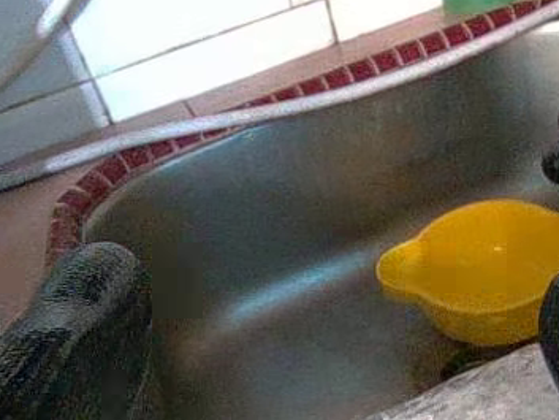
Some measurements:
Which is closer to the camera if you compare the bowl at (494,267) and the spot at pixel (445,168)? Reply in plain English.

Measured from the camera, the closer of the bowl at (494,267) and the spot at pixel (445,168) is the bowl at (494,267).

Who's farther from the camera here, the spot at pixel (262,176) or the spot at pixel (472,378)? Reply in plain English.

Ranking the spot at pixel (262,176) and the spot at pixel (472,378) by depth, the farther comes out as the spot at pixel (262,176).

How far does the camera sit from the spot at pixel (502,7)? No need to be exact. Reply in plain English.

The spot at pixel (502,7) has a depth from the camera of 500 mm.

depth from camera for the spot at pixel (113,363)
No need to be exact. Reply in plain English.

From the viewpoint of this photo, the spot at pixel (113,363) is 84 mm away.

